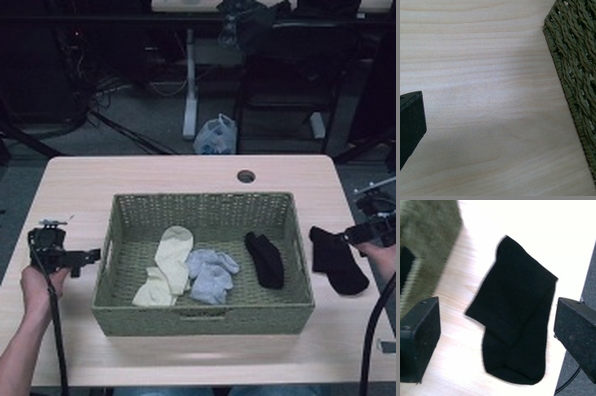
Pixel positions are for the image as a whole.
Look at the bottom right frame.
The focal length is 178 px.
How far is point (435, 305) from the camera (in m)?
0.091
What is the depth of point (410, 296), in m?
0.172
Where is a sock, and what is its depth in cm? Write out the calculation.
Location: (517, 322)
Edges: (500, 379), (518, 243)
Size in the image = sqrt((518 - 500)^2 + (379 - 243)^2) = 137 px
True size ≈ 17.3 cm
Depth = focal length * true size / size in the image = 178 * 17.3 / 137 = 22.5 cm
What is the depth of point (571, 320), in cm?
8.5
